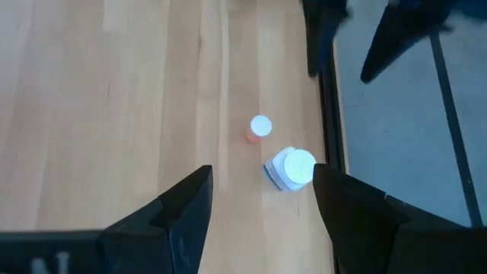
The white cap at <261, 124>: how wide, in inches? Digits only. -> 1.0
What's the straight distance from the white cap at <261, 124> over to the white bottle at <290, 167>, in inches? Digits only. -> 2.6
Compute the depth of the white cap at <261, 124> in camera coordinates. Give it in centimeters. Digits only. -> 30.6
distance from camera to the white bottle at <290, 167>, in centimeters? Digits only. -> 27.7
